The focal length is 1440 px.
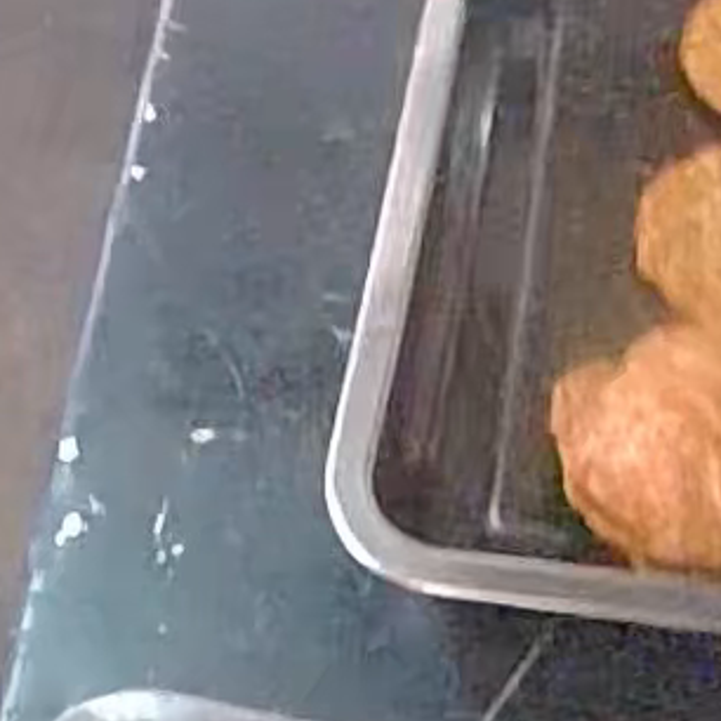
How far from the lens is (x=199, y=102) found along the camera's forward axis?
669mm

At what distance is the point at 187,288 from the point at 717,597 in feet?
0.89

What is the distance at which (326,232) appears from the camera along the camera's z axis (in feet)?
2.00

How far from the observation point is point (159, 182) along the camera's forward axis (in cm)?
63.9

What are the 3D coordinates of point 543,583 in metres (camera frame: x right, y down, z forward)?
(0.055, 0.067, 0.429)

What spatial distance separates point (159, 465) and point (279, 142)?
7.16 inches

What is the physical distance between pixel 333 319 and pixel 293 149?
0.11 meters

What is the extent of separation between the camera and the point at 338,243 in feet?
1.98

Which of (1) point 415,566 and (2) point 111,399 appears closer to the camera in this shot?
(1) point 415,566

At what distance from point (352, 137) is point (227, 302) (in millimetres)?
103

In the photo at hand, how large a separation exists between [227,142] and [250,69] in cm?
4.6

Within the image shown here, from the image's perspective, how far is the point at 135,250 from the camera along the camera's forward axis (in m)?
0.62

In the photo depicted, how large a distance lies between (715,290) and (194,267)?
0.21 meters

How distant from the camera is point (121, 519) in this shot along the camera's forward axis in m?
0.52

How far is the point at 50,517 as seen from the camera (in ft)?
1.71

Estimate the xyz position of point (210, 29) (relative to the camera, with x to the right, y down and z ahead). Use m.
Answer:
(-0.071, -0.156, 0.702)

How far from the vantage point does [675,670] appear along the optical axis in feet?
1.51

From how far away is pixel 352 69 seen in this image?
0.67 metres

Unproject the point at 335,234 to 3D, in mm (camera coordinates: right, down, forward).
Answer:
(-10, -52, 607)
